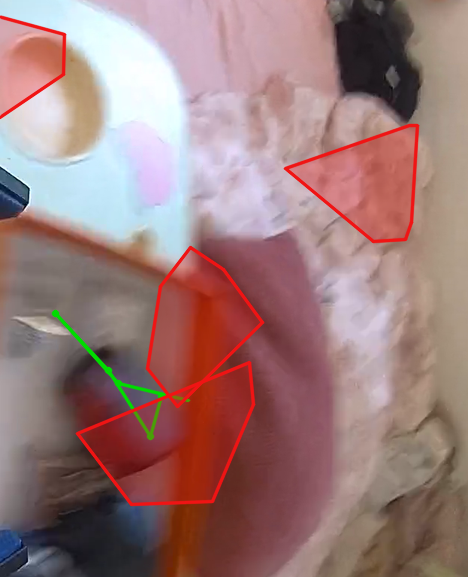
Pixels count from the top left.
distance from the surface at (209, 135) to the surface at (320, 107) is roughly 47.9 cm
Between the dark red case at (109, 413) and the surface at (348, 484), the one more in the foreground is the dark red case at (109, 413).
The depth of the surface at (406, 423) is 109.0 cm.
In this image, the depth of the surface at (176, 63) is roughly 56.8 cm.
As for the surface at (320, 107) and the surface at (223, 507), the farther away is the surface at (320, 107).
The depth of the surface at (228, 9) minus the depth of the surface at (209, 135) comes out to 24.7 cm.
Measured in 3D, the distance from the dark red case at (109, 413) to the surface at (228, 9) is 74.6 cm.
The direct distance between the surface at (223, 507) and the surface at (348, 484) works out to 57.9 cm.
